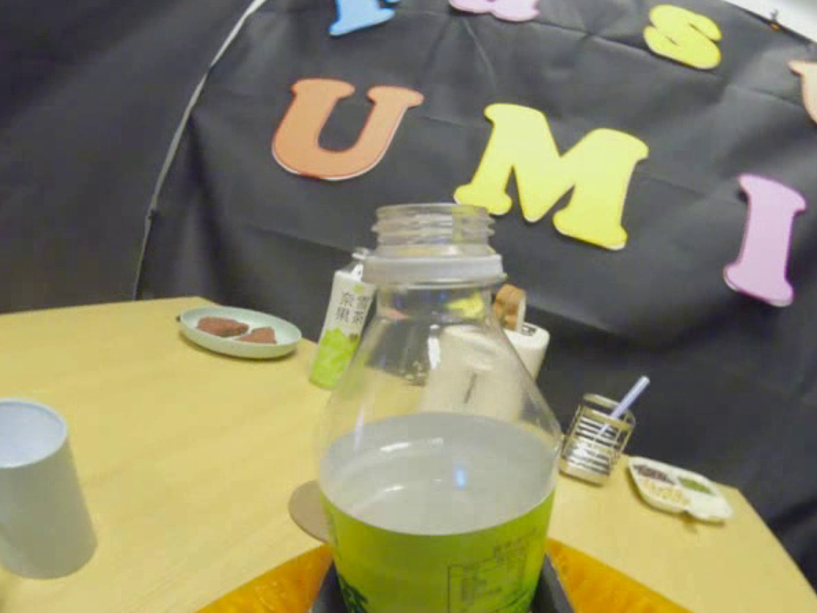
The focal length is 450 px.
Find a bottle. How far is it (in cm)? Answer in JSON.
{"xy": [438, 426], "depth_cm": 9.6}
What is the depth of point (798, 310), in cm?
60.9
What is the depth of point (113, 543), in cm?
19.1
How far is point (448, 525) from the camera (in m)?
0.09
